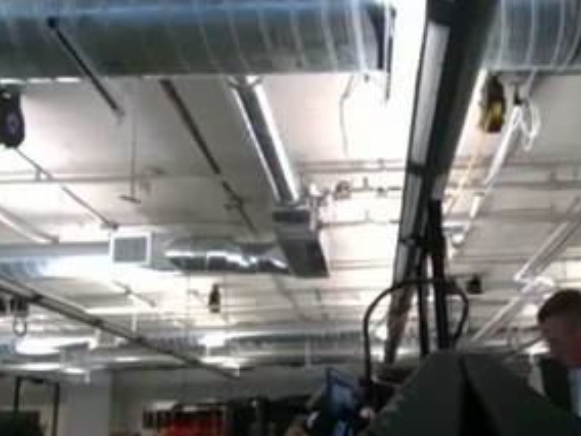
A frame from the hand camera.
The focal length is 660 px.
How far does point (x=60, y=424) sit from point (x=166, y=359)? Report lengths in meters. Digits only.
1.01
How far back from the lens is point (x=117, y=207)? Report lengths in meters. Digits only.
5.03
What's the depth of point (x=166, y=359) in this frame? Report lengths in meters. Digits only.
5.93
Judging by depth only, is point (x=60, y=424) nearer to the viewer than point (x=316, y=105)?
no
